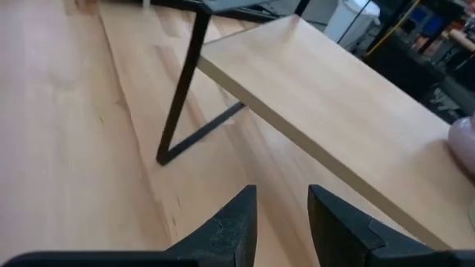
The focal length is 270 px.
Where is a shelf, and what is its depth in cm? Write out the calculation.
Position in the image: (344, 106)
Edge pixels: (240, 31), (468, 208)
Size in the image = sqrt((468 - 240)**2 + (208 - 31)**2) = 289 px
Actual size ~ 24.6 cm
Distance from the camera = focal length * actual size / size in the image = 270 * 24.6 / 289 = 23.0 cm
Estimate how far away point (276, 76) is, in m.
0.222
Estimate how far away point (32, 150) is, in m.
0.248
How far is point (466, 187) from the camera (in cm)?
23.6
